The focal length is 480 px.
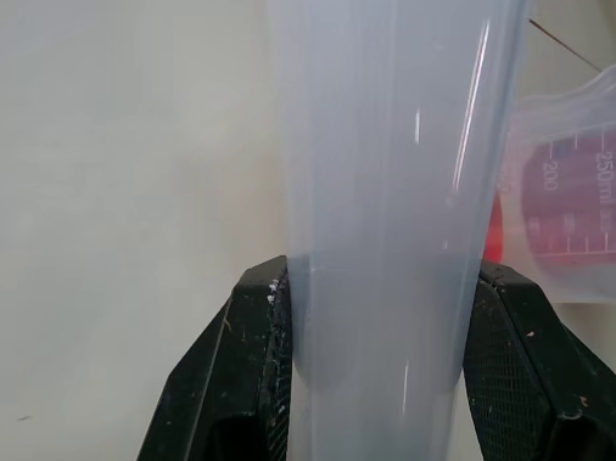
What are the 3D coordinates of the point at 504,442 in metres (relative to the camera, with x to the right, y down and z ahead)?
(0.029, 0.031, 0.068)

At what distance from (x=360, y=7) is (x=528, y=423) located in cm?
6.2

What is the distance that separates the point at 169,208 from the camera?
4.14 inches

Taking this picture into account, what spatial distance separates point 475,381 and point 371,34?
60mm

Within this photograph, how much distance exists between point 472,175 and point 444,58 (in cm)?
1.8

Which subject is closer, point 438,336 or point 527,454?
point 527,454

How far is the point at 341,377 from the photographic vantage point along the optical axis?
0.085 metres

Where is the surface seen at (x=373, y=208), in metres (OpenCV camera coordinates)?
(0.010, -0.003, 0.074)

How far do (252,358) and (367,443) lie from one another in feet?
0.122

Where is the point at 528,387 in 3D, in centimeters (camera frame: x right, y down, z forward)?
(2.9, 2.1, 6.1)

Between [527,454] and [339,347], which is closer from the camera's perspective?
[527,454]

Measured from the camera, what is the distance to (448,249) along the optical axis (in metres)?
0.076

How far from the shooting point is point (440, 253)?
0.249ft

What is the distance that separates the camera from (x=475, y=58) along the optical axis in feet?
0.228

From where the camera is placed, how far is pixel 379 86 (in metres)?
0.070

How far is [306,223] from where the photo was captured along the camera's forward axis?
8.0 cm

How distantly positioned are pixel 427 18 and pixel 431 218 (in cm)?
2.9

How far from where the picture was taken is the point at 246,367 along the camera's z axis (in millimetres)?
64

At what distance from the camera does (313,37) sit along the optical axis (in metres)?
0.072

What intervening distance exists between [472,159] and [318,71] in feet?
0.090

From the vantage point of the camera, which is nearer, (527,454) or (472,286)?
(527,454)
